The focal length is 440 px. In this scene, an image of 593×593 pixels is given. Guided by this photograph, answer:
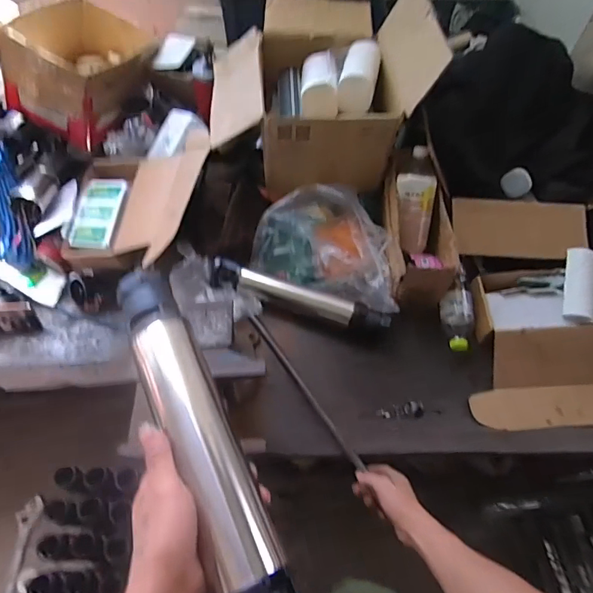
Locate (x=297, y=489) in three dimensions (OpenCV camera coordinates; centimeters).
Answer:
(0.3, 59.4, 136.0)

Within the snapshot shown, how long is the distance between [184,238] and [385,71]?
1.827 ft

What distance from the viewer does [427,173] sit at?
877mm

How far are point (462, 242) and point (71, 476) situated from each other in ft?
3.607

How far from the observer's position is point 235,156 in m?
1.013

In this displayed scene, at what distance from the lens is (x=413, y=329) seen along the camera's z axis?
87.6 cm

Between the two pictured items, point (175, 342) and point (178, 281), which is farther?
point (178, 281)

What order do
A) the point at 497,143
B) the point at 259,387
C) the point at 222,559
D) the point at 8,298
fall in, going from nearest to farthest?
the point at 222,559 < the point at 259,387 < the point at 497,143 < the point at 8,298

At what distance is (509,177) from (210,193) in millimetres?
627

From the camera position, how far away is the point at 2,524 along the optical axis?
139.8cm

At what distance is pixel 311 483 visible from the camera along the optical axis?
1350 millimetres

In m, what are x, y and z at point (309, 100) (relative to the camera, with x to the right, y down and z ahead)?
(0.027, -0.413, 0.933)

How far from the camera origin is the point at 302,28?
987mm

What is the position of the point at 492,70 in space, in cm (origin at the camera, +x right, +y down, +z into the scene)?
(39.1, -44.9, 88.1)

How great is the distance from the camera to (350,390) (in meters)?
0.852

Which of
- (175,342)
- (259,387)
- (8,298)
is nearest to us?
(175,342)

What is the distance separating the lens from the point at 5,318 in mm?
1015

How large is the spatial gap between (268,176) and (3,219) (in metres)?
0.659

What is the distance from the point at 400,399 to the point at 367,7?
2.885 feet

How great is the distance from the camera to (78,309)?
1.034m

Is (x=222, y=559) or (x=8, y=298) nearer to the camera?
(x=222, y=559)

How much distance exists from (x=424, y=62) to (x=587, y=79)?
72.7 centimetres

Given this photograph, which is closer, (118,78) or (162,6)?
(118,78)
